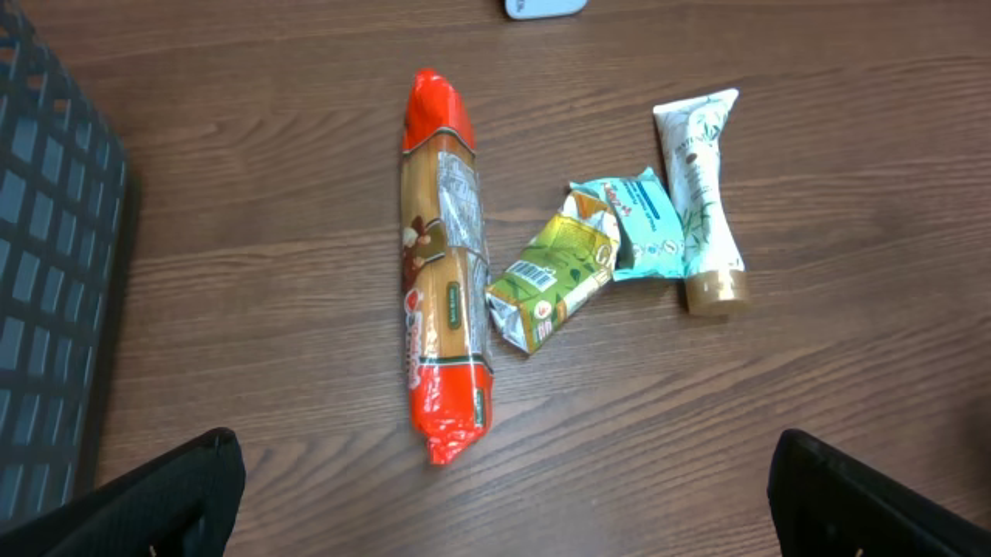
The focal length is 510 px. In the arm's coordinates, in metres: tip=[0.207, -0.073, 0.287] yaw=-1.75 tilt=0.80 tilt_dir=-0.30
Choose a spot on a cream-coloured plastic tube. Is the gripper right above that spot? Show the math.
Cream-coloured plastic tube: pixel (689, 118)
Going straight down, the gripper lands at: (448, 456)
Error right in the picture ≈ 0.198 m
Error up in the picture ≈ 0.281 m
Picture right, in the arm's axes = (cos(yaw), sin(yaw)) = (cos(-1.75), sin(-1.75)) = (-0.178, -0.984)
Picture up, in the arm's axes = (-sin(yaw), cos(yaw)) = (0.984, -0.178)
Move = error right × picture right + error up × picture up = 0.198 × (-0.178, -0.984) + 0.281 × (0.984, -0.178) = (0.241, -0.245) m
Goal = tip + move = (0.207, -0.073) + (0.241, -0.245) = (0.448, -0.318) m
Length of the move = √(0.241² + (-0.245)²) = 0.344 m
Lined up (within 0.02 m)? 0.344 ≥ 0.02, so no
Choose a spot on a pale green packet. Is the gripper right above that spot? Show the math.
Pale green packet: pixel (652, 245)
Going straight down, the gripper lands at: (448, 456)
Error right in the picture ≈ 0.152 m
Error up in the picture ≈ 0.157 m
Picture right, in the arm's axes = (cos(yaw), sin(yaw)) = (cos(-1.75), sin(-1.75)) = (-0.178, -0.984)
Picture up, in the arm's axes = (-sin(yaw), cos(yaw)) = (0.984, -0.178)
Move = error right × picture right + error up × picture up = 0.152 × (-0.178, -0.984) + 0.157 × (0.984, -0.178) = (0.127, -0.178) m
Goal = tip + move = (0.207, -0.073) + (0.127, -0.178) = (0.334, -0.251) m
Length of the move = √(0.127² + (-0.178)²) = 0.219 m
Lined up (within 0.02 m)? 0.219 ≥ 0.02, so no
